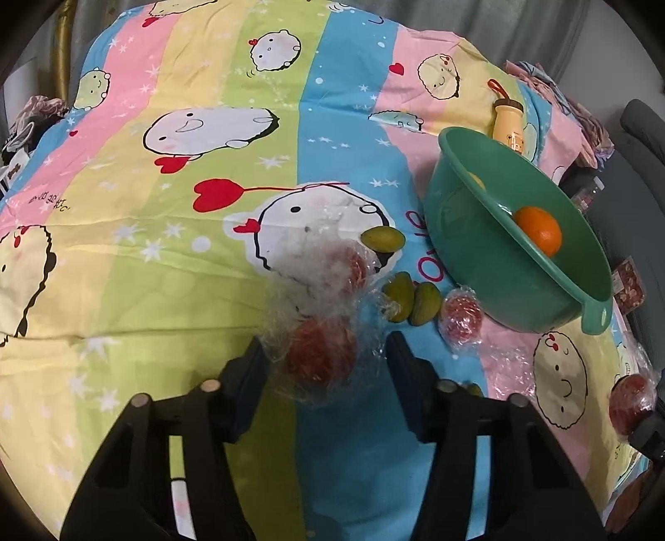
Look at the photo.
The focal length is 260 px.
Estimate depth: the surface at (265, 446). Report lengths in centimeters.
About 9.2 centimeters.

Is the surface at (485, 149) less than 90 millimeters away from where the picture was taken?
No.

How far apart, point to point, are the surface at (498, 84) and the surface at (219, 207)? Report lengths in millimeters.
About 542 millimeters.

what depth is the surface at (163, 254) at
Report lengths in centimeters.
About 13.4 centimeters.

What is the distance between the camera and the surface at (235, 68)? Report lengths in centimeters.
About 27.2 centimeters.

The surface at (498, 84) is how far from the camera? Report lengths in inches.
About 12.5 inches.

